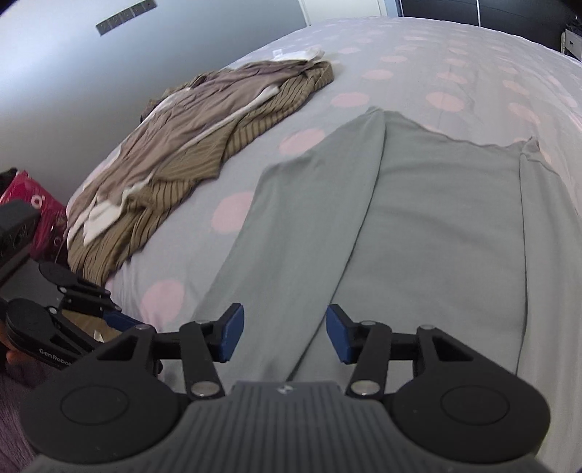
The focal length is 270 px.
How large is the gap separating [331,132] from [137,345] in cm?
39.2

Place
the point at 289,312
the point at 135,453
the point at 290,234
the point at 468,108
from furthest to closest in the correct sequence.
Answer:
1. the point at 468,108
2. the point at 290,234
3. the point at 289,312
4. the point at 135,453

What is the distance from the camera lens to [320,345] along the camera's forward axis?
0.696ft

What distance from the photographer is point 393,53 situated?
577 mm

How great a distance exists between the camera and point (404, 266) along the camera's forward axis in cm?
23.3

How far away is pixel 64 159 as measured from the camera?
1.100 meters

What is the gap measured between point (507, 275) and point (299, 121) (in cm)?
38.7

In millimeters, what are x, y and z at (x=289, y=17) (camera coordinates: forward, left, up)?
(1868, -20, 2131)

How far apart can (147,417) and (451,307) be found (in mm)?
229

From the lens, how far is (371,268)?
24.2 centimetres

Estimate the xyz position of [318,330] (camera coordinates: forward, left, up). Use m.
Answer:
(0.221, -0.026, -0.071)

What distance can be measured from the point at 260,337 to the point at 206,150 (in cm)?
32.6

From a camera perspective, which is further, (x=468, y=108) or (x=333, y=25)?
(x=333, y=25)

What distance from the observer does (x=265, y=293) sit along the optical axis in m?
0.259

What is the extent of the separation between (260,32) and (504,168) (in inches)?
90.50

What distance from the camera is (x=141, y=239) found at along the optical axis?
0.370 metres

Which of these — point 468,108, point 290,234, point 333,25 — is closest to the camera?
point 290,234

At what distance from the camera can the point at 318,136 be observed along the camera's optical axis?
0.391 metres

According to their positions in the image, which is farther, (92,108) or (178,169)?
(92,108)

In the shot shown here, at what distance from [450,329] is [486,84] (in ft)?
1.837

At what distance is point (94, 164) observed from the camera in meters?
1.258

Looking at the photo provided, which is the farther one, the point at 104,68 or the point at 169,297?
the point at 104,68

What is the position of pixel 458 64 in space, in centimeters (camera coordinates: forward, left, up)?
(47.5, -43.9, 46.6)
